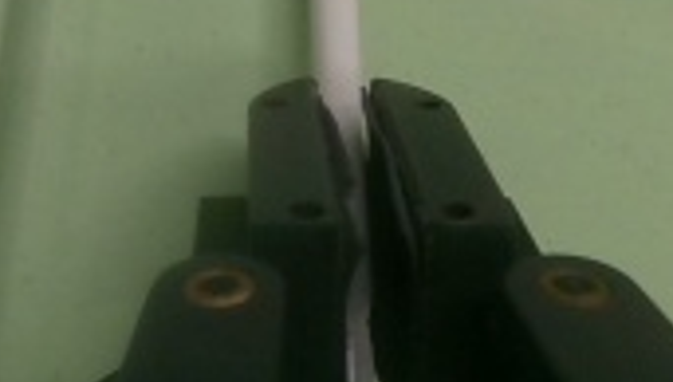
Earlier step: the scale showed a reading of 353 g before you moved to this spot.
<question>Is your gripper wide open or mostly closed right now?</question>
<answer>It is mostly closed, with only a narrow gap between the fingers.</answer>
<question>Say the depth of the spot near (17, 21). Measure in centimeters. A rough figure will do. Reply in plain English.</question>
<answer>Approximately 10cm.</answer>
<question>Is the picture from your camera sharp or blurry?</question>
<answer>The picture is blurry, with little fine detail.</answer>
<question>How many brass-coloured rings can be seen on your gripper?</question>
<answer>Two brass-coloured rings can be seen on the gripper.</answer>
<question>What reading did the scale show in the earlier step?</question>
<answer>The scale showed 353 g.</answer>
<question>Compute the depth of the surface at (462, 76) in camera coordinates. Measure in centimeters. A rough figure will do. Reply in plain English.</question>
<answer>The surface at (462, 76) sits about 14cm away.</answer>
